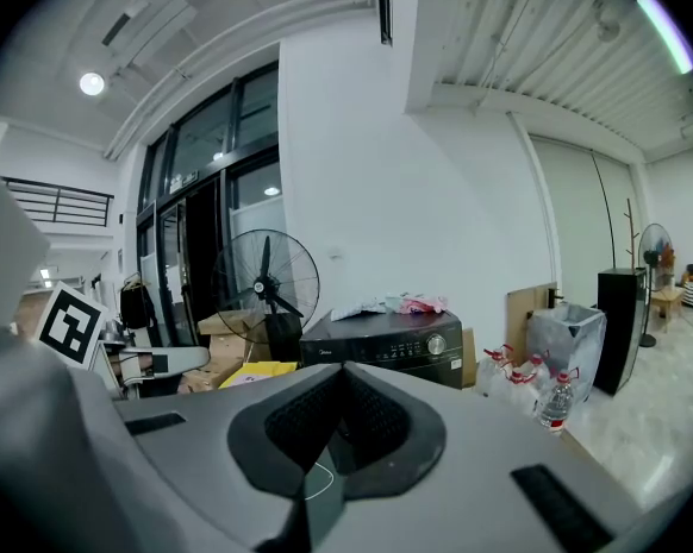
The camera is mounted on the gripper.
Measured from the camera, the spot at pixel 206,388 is 1.0 m away.
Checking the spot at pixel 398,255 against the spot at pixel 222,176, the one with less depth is the spot at pixel 398,255.
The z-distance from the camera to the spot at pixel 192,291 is 2.0 m.
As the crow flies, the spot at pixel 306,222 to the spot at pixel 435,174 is 1.1 m.
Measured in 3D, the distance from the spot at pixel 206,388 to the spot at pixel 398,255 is 1.7 m.
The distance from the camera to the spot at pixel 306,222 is 1.4 m.
